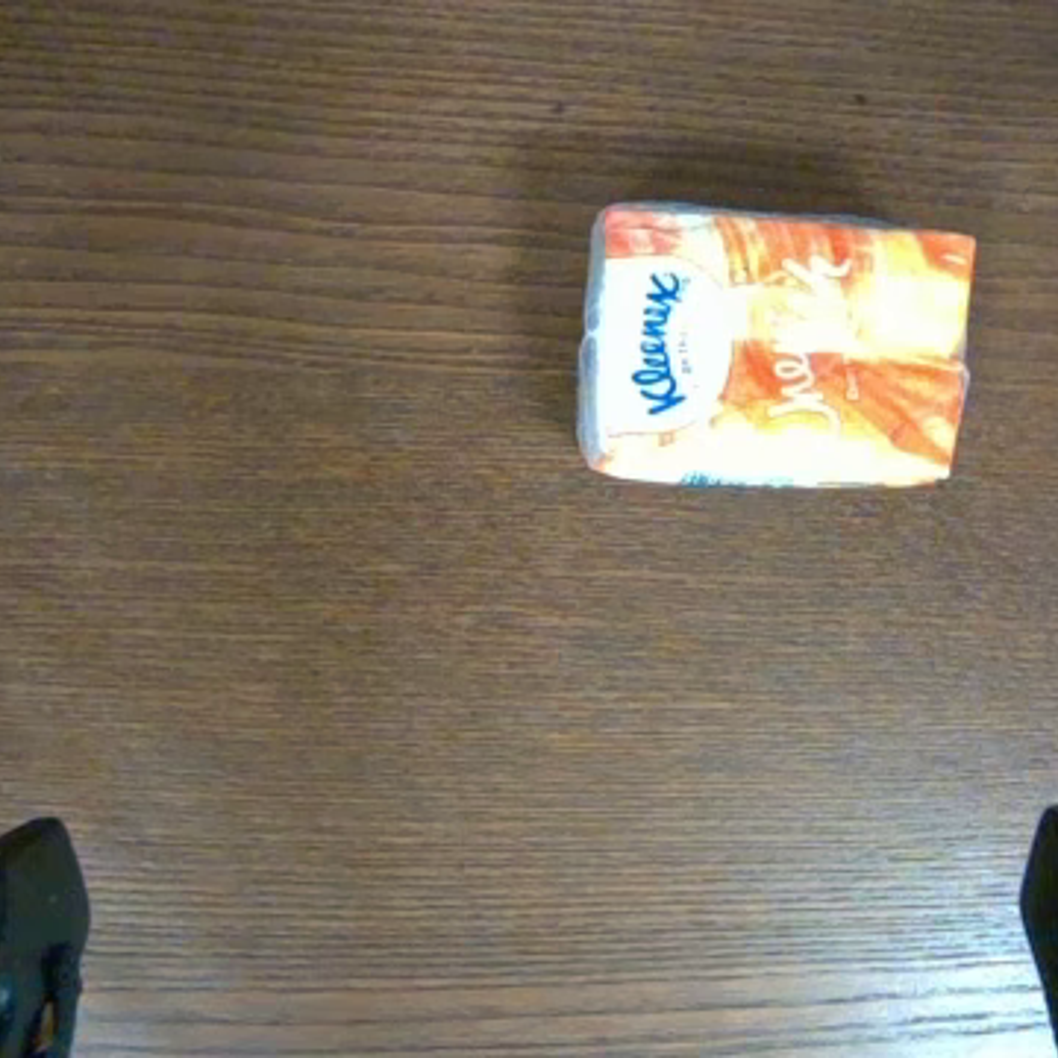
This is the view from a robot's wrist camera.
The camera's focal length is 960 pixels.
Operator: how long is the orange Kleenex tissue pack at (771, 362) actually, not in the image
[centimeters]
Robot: 7.7 centimeters
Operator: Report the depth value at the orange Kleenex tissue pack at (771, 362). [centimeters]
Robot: 18.8 centimeters
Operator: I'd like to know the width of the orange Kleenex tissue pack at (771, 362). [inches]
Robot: 2.0 inches
